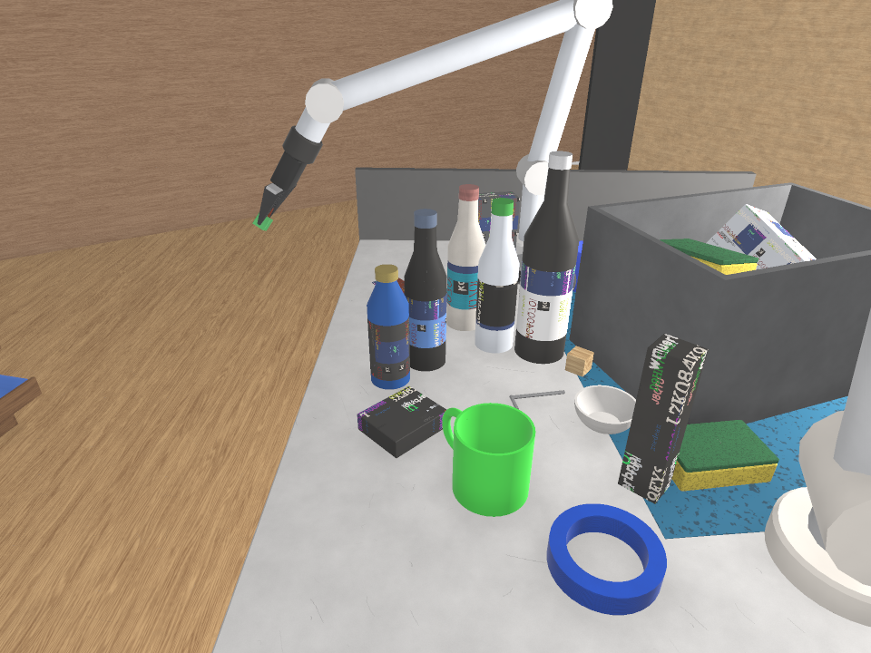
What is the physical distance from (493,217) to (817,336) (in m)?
0.433

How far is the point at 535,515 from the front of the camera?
0.613 meters

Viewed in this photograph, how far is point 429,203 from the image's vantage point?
1.324 meters

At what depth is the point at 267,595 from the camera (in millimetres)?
530

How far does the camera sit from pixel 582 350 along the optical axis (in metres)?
0.846

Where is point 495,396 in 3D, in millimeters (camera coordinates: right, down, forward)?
(83, 97, 795)

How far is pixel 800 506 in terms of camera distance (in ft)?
1.902

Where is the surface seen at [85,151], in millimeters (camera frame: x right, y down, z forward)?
(-1967, -982, 3258)

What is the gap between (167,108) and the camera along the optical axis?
3.382 metres

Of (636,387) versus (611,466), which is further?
(636,387)

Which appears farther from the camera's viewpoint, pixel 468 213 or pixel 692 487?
pixel 468 213

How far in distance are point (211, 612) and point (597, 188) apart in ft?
4.461

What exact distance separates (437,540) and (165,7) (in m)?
3.571

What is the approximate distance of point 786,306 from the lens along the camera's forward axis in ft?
2.171

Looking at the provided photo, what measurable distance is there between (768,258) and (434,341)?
0.469 meters

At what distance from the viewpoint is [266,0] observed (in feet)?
11.217

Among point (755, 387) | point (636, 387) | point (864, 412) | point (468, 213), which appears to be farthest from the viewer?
point (468, 213)
